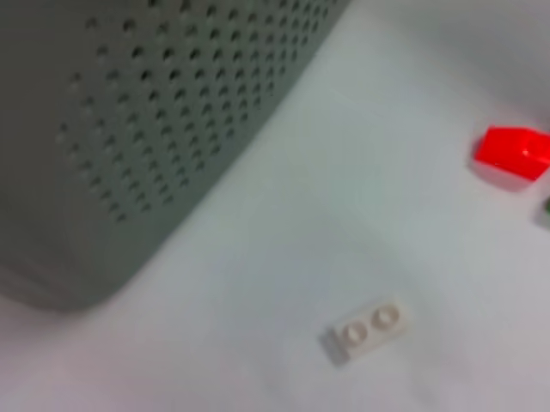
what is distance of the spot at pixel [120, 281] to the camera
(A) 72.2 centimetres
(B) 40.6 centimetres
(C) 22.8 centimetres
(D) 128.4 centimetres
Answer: C
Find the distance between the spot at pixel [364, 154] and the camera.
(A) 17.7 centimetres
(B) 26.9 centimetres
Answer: B
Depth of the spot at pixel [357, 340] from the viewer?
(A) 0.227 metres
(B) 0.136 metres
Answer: A
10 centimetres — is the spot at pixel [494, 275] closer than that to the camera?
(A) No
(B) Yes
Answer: A
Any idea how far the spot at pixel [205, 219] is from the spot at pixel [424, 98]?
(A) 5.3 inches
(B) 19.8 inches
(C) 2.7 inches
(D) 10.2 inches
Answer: A
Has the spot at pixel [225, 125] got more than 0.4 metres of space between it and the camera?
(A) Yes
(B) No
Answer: B
